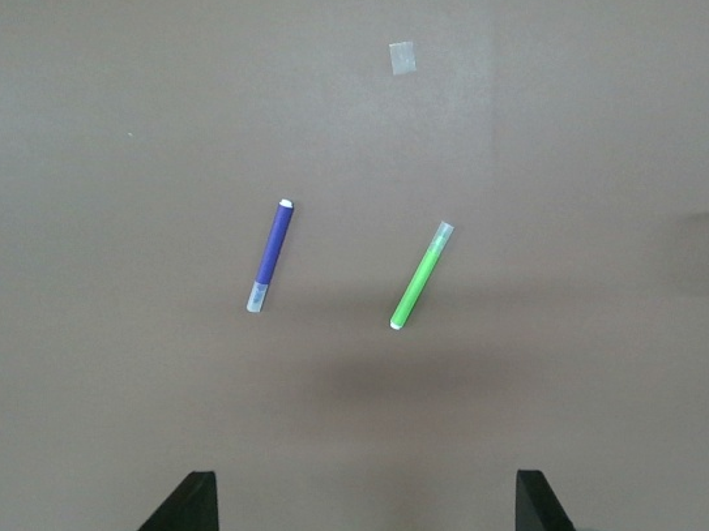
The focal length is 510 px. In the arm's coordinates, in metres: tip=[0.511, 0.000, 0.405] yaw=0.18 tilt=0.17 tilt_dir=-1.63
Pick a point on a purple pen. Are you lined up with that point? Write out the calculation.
Purple pen: at (270, 257)
Spot straight below the gripper: (404, 255)
Gap right in the image ≈ -0.147 m
Gap up in the image ≈ 0.001 m
Image right, in the arm's axes = (cos(yaw), sin(yaw)) = (cos(0.18), sin(0.18)) = (0.984, 0.179)
Image up, in the arm's axes = (-sin(yaw), cos(yaw)) = (-0.179, 0.984)
Move = gap right × image right + gap up × image up = -0.147 × (0.984, 0.179) + 0.001 × (-0.179, 0.984) = (-0.145, -0.025) m
New position = tip + move = (0.511, 0.000) + (-0.145, -0.025) = (0.366, -0.025) m
Distance to move = √((-0.145)² + (-0.025)²) = 0.147 m
Lined up (within 0.02 m)? 0.147 ≥ 0.02, so no
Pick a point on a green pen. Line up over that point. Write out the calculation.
Green pen: at (419, 275)
Spot straight below the gripper: (404, 255)
Gap right in the image ≈ 0.018 m
Gap up in the image ≈ -0.020 m
Image right, in the arm's axes = (cos(yaw), sin(yaw)) = (cos(0.18), sin(0.18)) = (0.984, 0.179)
Image up, in the arm's axes = (-sin(yaw), cos(yaw)) = (-0.179, 0.984)
Move = gap right × image right + gap up × image up = 0.018 × (0.984, 0.179) + (-0.020) × (-0.179, 0.984) = (0.021, -0.016) m
New position = tip + move = (0.511, 0.000) + (0.021, -0.016) = (0.532, -0.016) m
Distance to move = √(0.021² + (-0.016)²) = 0.026 m
Lined up before the move (within 0.02 m)? 0.026 ≥ 0.02, so no
